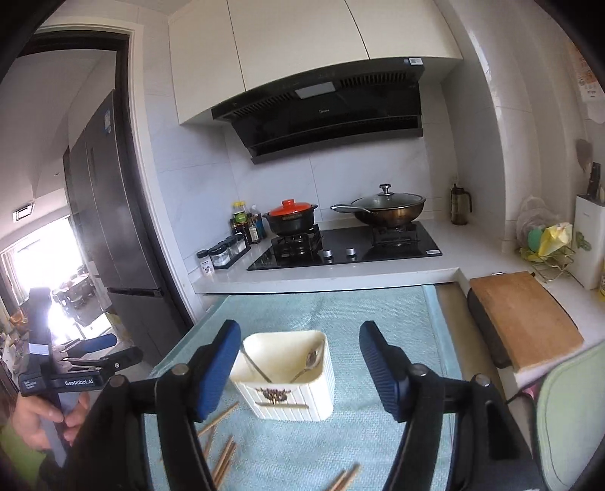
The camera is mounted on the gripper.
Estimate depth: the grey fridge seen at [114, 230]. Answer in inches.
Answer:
About 37.6 inches from the camera.
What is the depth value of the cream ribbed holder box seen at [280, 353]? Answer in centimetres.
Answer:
Roughly 44.5 centimetres from the viewpoint.
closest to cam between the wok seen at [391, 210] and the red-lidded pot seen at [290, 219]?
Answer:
The wok is the nearer one.
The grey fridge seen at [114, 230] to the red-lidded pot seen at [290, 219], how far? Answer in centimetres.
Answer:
Approximately 96.4 centimetres.
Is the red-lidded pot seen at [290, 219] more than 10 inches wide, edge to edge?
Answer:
no
